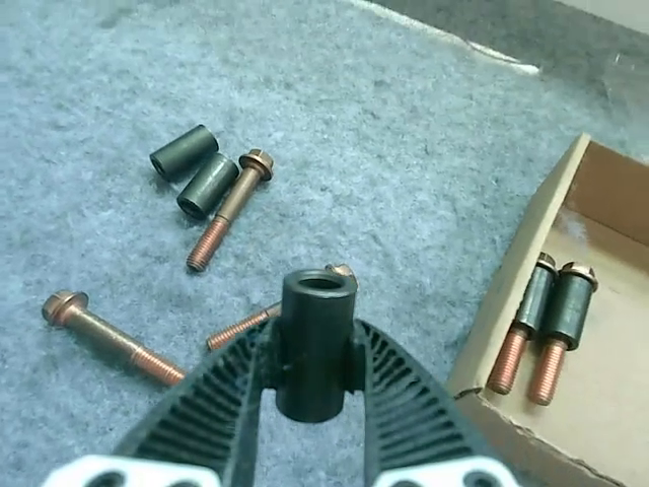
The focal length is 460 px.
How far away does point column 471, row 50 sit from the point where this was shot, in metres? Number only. 0.34
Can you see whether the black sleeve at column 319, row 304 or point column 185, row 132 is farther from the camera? point column 185, row 132
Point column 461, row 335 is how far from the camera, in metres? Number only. 0.23
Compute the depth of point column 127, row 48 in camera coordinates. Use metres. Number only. 0.30
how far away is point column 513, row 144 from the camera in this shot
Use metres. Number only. 0.30
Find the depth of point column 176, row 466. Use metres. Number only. 0.08
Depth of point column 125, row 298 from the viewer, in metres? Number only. 0.22
